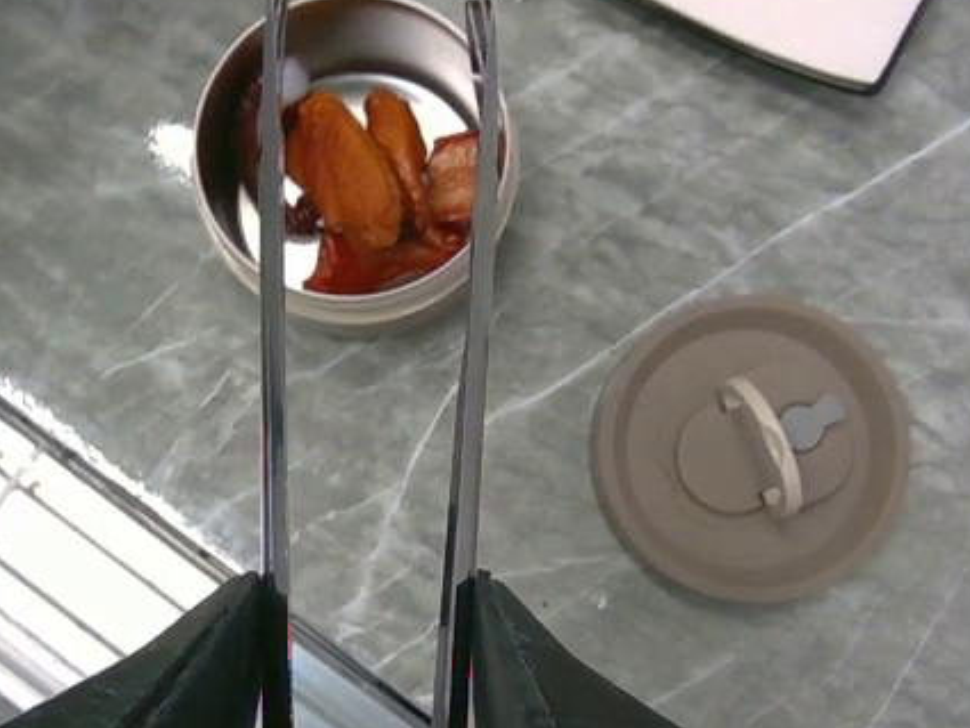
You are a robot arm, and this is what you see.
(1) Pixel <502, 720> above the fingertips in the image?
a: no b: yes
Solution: a
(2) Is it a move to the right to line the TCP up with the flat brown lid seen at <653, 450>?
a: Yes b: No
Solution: a
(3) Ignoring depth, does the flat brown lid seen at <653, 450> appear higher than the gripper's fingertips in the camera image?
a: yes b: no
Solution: a
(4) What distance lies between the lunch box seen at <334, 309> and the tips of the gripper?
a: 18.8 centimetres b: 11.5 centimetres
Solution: a
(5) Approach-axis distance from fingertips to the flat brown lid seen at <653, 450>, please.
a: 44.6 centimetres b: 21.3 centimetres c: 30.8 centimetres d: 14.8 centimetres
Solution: d
